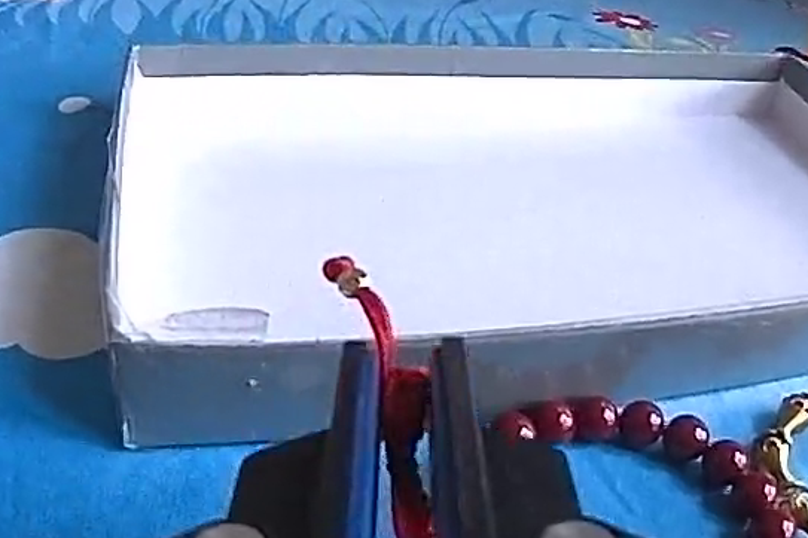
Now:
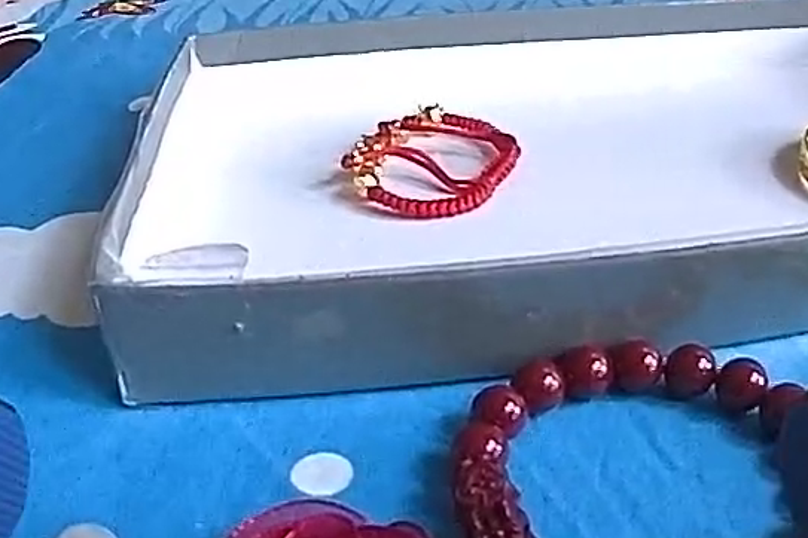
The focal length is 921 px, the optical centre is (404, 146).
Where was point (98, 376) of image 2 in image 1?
[94, 419]
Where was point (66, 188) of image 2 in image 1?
[10, 197]
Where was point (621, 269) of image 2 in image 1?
[591, 338]
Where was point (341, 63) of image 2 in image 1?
[280, 83]
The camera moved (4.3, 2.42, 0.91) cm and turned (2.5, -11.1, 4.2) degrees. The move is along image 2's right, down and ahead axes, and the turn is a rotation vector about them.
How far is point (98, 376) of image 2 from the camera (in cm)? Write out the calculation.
Match in image 1: (94, 419)
Lens distortion: too large to triangulate
Estimated depth ≈ 20.8 cm
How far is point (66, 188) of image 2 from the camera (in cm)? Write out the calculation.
Match in image 1: (10, 197)
Lens distortion: too large to triangulate
Estimated depth ≈ 29.8 cm
